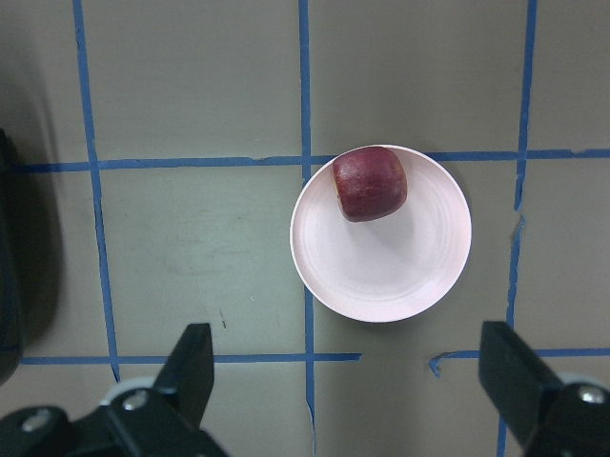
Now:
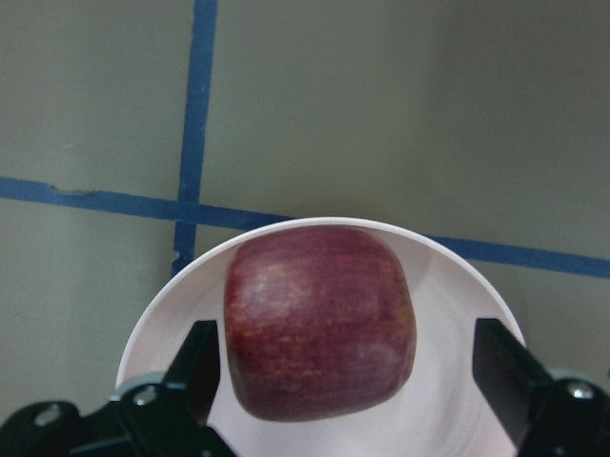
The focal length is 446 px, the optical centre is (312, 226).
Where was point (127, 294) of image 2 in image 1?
[283, 202]
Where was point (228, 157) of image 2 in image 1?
[322, 135]
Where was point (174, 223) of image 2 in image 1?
[301, 165]
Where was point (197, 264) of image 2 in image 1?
[317, 176]
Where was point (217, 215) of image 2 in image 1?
[319, 161]
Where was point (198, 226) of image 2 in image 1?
[311, 165]
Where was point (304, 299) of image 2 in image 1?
[363, 172]
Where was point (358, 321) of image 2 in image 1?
[383, 175]
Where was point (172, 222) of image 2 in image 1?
[300, 165]
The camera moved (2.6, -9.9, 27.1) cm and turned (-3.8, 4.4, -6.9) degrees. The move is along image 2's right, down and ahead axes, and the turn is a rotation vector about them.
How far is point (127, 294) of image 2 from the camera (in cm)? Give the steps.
Same point in image 1: (283, 202)
Lens distortion: small
Without the rotation = (283, 202) rotated by (3.8, -4.4, 6.9) degrees = (253, 166)
Disparity in y = 166 - 294 = -128 px
Pixels from centre = 166 - 226 = -60 px
Depth = (focal length * move down - pixels from centre * move ahead) / disparity = (446 * (-9.9) - (-60) * 27.1) / (-128) = (-4415.4 - (-1626)) / (-128) = -2789.4 / (-128) = 21.8 cm
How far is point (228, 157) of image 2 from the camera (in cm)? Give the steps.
Same point in image 1: (322, 135)
Lens distortion: small
Without the rotation = (322, 135) rotated by (3.8, -4.4, 6.9) degrees = (301, 104)
Disparity in x = 301 - 228 = 73 px
Pixels from centre = 301 - 312 = -11 px
Depth = (focal length * move right - pixels from centre * move ahead) / disparity = (446 * 2.6 - (-11) * 27.1) / 73 = (1159.6 - (-298.1)) / 73 = 1457.7 / 73 = 20.0 cm
